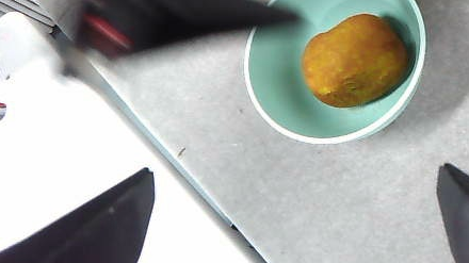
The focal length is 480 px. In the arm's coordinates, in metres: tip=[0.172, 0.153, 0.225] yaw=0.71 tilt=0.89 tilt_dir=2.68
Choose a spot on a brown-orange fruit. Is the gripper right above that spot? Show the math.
Brown-orange fruit: at (355, 60)
Spot straight below the gripper: (437, 241)
Error right in the picture ≈ -0.031 m
Error up in the picture ≈ 0.105 m
Picture right, in the arm's axes = (cos(yaw), sin(yaw)) = (cos(0.71), sin(0.71)) = (0.758, 0.652)
Picture up, in the arm's axes = (-sin(yaw), cos(yaw)) = (-0.652, 0.758)
Move = error right × picture right + error up × picture up = -0.031 × (0.758, 0.652) + 0.105 × (-0.652, 0.758) = (-0.092, 0.059) m
Goal = tip + move = (0.172, 0.153) + (-0.092, 0.059) = (0.080, 0.212) m
Distance to move = √((-0.092)² + 0.059²) = 0.109 m
Lined up (within 0.02 m)? 0.109 ≥ 0.02, so no
